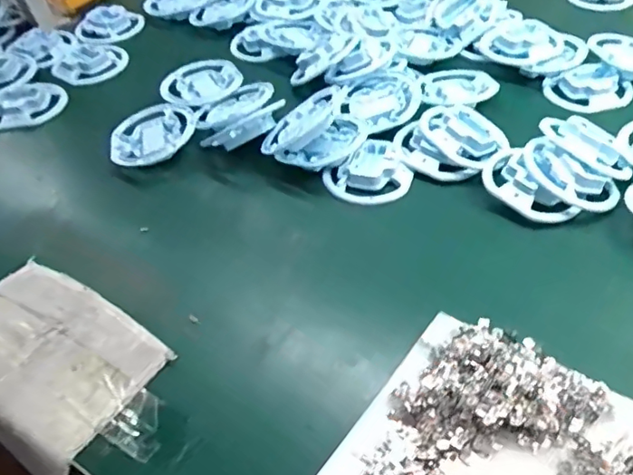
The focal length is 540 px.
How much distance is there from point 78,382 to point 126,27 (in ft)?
2.389

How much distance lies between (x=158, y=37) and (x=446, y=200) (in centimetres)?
66.7

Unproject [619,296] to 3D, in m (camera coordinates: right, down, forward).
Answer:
(0.269, 0.052, 0.452)

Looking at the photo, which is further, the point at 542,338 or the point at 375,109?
the point at 375,109

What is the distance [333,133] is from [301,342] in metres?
0.282

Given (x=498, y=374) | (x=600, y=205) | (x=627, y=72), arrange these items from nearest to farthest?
(x=498, y=374), (x=600, y=205), (x=627, y=72)

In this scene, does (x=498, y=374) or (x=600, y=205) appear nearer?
(x=498, y=374)

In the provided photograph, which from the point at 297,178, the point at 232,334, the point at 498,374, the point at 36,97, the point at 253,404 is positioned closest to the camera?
the point at 498,374

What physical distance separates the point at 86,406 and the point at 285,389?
0.158 meters

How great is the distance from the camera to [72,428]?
432 mm

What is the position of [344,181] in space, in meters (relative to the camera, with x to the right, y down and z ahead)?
(0.032, -0.059, 0.591)

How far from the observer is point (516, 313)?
46.0 cm

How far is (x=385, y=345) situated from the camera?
0.440 m

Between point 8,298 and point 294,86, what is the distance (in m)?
0.421

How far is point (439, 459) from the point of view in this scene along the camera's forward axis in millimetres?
354

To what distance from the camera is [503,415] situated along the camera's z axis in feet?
1.155

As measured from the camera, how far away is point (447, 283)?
1.577ft

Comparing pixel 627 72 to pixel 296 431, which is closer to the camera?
pixel 296 431

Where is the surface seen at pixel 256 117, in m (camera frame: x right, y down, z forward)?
(-0.062, -0.129, 0.613)

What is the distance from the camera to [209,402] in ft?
1.395

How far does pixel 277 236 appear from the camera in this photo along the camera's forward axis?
0.555 metres

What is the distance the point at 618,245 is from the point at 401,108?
11.56 inches

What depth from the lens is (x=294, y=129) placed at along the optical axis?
0.646 meters
